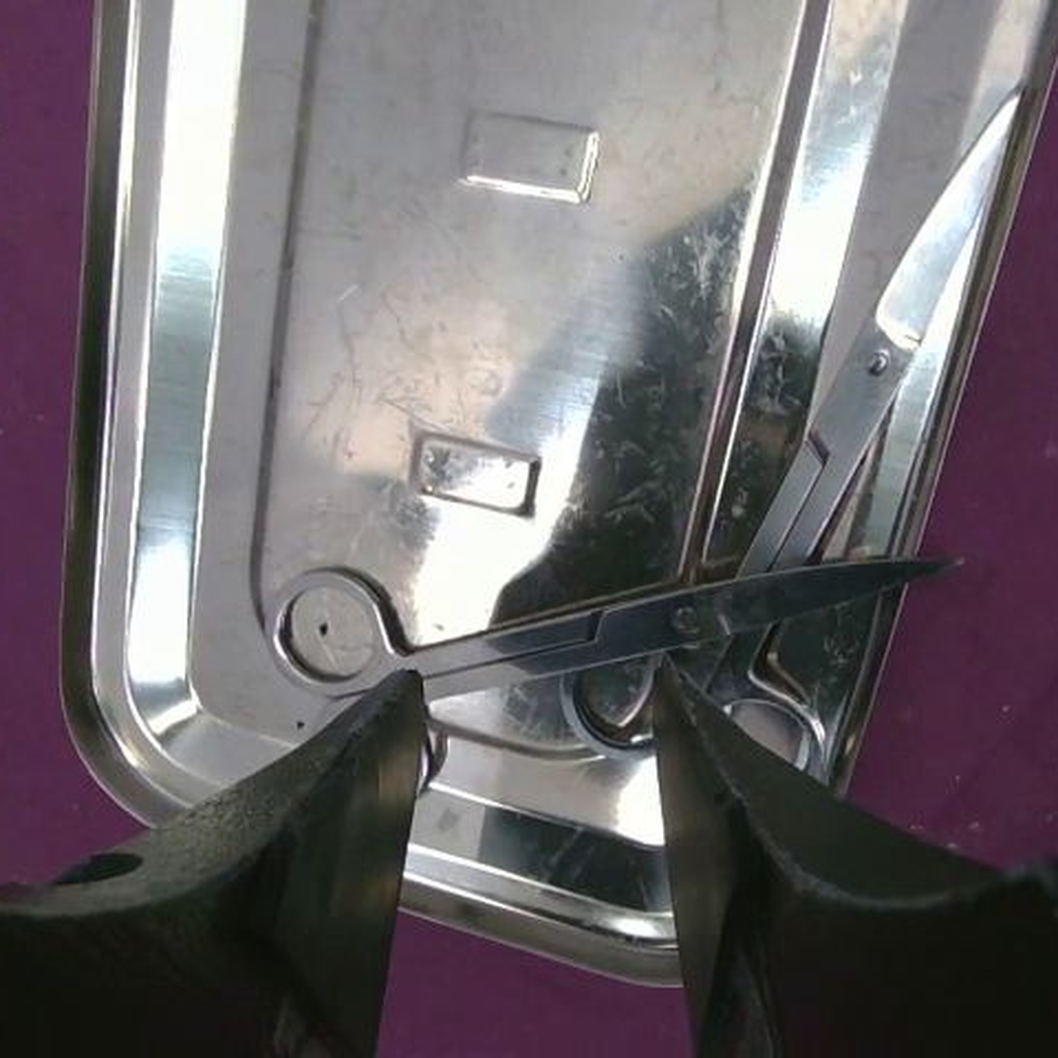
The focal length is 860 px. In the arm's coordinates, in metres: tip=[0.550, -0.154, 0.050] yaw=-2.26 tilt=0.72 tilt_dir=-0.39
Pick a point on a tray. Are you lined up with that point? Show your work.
Tray: at (477, 296)
Going straight down, the gripper lands at: (576, 638)
Gap right in the picture ≈ -0.020 m
Gap up in the picture ≈ 0.067 m
Picture right, in the arm's axes = (cos(yaw), sin(yaw)) = (cos(-2.26), sin(-2.26)) = (-0.636, -0.772)
Picture up, in the arm's axes = (-sin(yaw), cos(yaw)) = (0.772, -0.636)
Move = gap right × picture right + gap up × picture up = -0.020 × (-0.636, -0.772) + 0.067 × (0.772, -0.636) = (0.064, -0.027) m
Goal = tip + move = (0.550, -0.154) + (0.064, -0.027) = (0.614, -0.181) m
Distance to move = √(0.064² + (-0.027)²) = 0.069 m
Lined up (within 0.02 m)? 0.069 ≥ 0.02, so no
